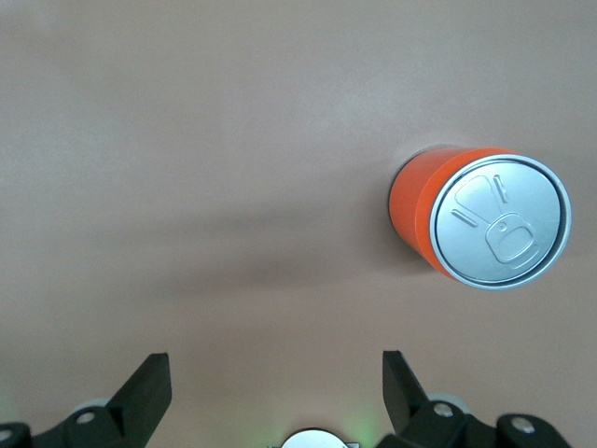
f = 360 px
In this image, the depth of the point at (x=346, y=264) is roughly 649 millimeters.
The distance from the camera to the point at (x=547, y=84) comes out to 574 millimeters.
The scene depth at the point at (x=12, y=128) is 624 millimeters.
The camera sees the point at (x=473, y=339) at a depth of 667 millimeters.
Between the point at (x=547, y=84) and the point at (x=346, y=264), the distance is 438 millimeters.
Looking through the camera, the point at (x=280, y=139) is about 610 millimeters away.
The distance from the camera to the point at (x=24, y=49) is 597 millimeters.
